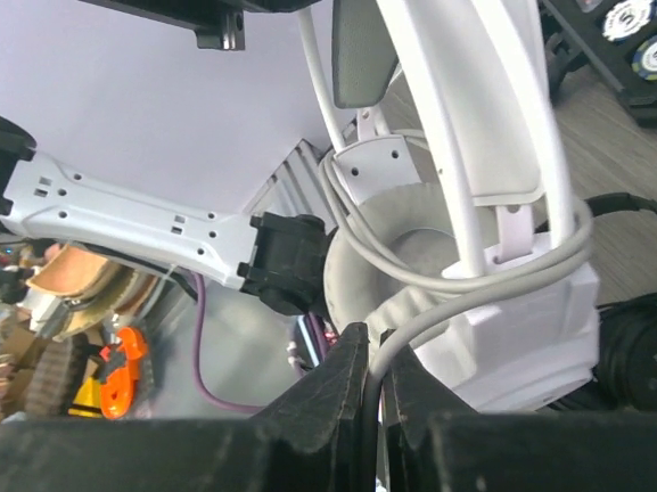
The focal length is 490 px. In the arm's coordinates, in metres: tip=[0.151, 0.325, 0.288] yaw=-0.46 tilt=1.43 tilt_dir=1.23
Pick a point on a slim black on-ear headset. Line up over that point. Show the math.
Slim black on-ear headset: at (648, 370)
Spot straight below the gripper: (629, 456)
Error right in the image: about 0.035 m
Error up in the image: about 0.041 m
Image right, in the arm's axes = (cos(yaw), sin(yaw)) = (cos(-0.46), sin(-0.46)) = (0.896, -0.444)
Image up, in the arm's axes = (-sin(yaw), cos(yaw)) = (0.444, 0.896)
Move = error right * image right + error up * image up = 0.035 * (0.896, -0.444) + 0.041 * (0.444, 0.896) = (0.050, 0.021) m
Goal = tip + move = (0.151, 0.325) + (0.050, 0.021) = (0.201, 0.346) m
Distance to move = sqrt(0.050^2 + 0.021^2) = 0.054 m
Already lined up (within 0.02 m)? 0.054 >= 0.02, so no
